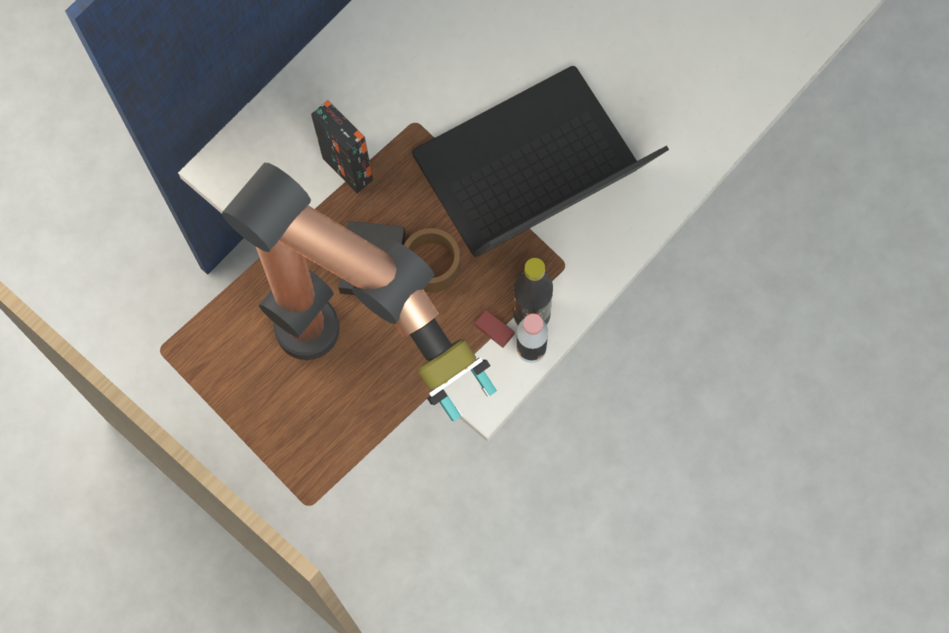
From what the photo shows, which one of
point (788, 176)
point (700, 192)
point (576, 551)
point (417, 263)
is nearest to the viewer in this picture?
point (417, 263)

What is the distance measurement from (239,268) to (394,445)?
490 mm

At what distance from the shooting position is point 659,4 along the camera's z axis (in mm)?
2855

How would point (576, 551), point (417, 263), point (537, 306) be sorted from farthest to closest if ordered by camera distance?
1. point (576, 551)
2. point (537, 306)
3. point (417, 263)

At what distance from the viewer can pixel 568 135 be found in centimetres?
277.1

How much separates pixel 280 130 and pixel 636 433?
983 millimetres

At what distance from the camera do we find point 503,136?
2.773 metres

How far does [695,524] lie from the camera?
10.650 feet

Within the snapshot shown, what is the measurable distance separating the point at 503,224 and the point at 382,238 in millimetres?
198

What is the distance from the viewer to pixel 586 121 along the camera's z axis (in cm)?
277.8

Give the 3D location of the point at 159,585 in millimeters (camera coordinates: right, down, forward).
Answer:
(-609, 519, 3226)

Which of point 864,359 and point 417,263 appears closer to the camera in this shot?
point 417,263

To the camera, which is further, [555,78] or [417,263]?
[555,78]

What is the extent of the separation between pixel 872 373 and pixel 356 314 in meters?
1.176

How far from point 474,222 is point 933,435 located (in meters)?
1.135

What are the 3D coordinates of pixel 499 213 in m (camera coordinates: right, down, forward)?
(0.041, -0.168, 2.732)

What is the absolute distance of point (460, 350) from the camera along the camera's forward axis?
2305 mm

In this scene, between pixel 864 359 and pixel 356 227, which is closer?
pixel 356 227

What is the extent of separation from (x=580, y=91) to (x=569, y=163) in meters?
0.131

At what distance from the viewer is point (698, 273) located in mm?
3398

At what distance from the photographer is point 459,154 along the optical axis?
276.5 centimetres

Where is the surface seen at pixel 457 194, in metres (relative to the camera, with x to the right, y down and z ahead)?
(-0.029, -0.200, 2.743)

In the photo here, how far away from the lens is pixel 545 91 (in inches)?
110.09
